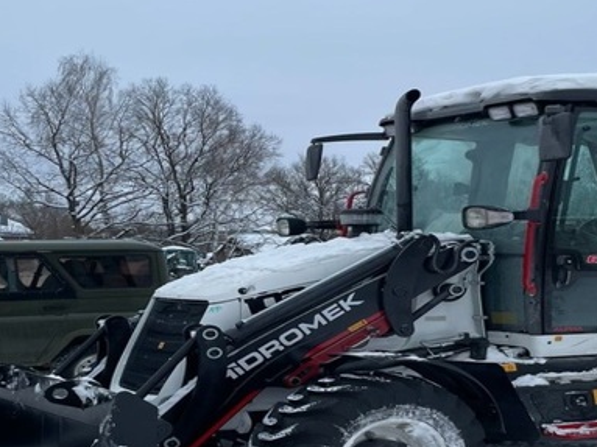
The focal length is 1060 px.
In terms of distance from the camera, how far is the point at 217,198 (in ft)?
120

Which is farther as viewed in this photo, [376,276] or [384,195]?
[384,195]

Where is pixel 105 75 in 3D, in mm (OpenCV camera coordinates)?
(-6779, -5202, 37824)

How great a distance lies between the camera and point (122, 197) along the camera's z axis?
1435 inches

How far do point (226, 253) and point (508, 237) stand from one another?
62.7ft

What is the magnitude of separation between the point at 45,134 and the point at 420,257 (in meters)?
33.0

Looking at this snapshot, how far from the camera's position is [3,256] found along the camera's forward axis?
421 inches

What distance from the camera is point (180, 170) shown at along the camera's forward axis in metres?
37.3

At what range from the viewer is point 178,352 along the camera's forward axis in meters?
5.05

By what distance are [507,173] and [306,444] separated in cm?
194

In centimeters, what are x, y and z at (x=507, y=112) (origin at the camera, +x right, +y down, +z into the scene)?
(112, -60, 566)

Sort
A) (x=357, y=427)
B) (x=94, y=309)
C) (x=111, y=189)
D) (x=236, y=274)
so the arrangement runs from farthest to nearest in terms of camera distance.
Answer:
(x=111, y=189) → (x=94, y=309) → (x=236, y=274) → (x=357, y=427)

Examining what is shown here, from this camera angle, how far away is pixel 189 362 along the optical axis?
5079 millimetres

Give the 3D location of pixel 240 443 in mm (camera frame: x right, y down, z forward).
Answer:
(-294, 1123, 5411)

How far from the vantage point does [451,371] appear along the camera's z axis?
5.26m

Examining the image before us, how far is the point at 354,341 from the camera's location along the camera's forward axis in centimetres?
527

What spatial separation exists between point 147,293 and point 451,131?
5.97m

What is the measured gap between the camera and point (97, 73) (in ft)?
124

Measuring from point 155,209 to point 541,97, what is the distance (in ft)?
103

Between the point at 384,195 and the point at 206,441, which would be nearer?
the point at 206,441

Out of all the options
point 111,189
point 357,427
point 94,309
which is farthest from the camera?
point 111,189

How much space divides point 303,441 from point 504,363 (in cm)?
127

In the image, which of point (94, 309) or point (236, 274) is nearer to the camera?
point (236, 274)
